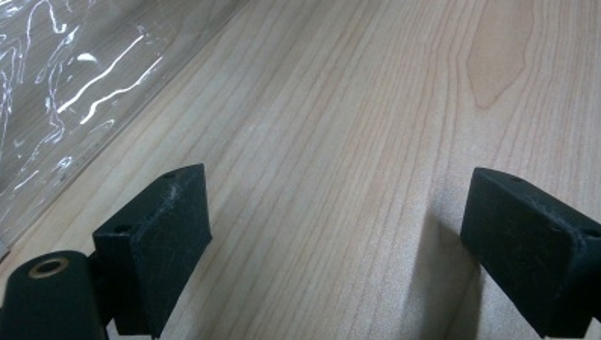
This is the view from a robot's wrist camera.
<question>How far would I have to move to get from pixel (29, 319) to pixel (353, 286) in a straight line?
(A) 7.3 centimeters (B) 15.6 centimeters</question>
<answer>A</answer>
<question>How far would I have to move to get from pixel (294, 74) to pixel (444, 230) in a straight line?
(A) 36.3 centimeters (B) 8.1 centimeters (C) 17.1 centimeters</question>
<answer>B</answer>
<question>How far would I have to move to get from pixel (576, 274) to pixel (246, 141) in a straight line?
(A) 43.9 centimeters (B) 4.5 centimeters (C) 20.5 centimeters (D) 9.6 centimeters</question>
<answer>D</answer>
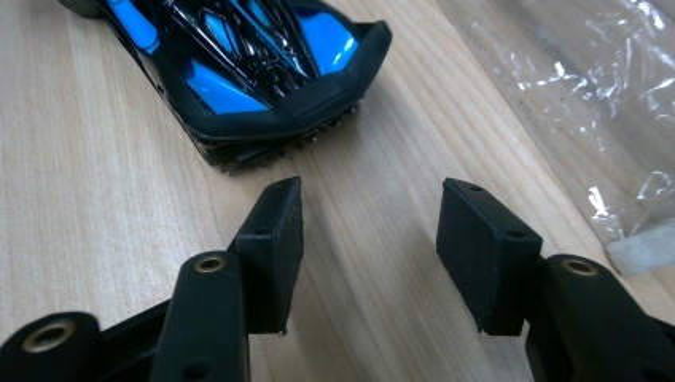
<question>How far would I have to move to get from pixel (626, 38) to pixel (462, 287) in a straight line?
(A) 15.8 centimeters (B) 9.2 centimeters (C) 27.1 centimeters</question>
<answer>A</answer>
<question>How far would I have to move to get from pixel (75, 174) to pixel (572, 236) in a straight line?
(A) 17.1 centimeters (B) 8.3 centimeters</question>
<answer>A</answer>
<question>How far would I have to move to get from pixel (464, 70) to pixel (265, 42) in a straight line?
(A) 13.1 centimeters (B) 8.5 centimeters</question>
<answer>B</answer>
